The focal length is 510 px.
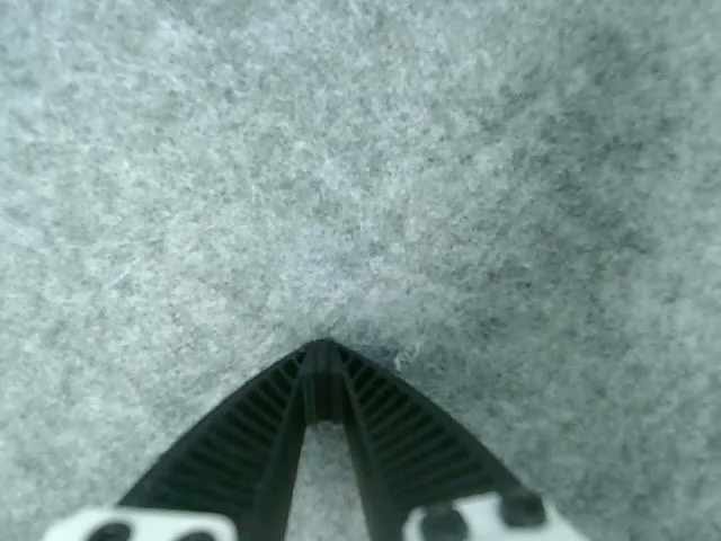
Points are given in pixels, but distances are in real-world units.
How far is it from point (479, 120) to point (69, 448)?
0.143 m

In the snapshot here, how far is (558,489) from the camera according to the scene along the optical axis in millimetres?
151

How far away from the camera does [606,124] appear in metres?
0.135

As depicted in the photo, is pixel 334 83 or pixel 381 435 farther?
pixel 334 83

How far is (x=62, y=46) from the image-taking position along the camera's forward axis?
12.4 cm

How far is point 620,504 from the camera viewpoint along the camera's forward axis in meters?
0.153

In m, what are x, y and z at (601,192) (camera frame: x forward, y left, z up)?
(0.137, -0.065, 0.021)

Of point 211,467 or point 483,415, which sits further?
point 483,415

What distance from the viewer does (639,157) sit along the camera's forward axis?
5.37 inches

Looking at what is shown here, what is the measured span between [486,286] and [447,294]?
1.1 cm

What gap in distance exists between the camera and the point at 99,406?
0.141m

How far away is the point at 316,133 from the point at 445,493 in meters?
0.090

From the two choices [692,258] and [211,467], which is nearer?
[211,467]

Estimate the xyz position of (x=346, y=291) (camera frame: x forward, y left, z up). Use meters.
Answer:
(0.138, 0.003, -0.005)

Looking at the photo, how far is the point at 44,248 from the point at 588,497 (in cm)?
16.8

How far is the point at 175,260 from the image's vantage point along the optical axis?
0.134m

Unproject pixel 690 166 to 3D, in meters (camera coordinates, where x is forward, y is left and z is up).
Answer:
(0.137, -0.089, 0.028)

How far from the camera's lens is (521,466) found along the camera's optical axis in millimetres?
150

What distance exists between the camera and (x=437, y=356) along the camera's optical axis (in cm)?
14.3

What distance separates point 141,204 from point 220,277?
0.027 m

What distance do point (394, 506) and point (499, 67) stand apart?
0.106 m
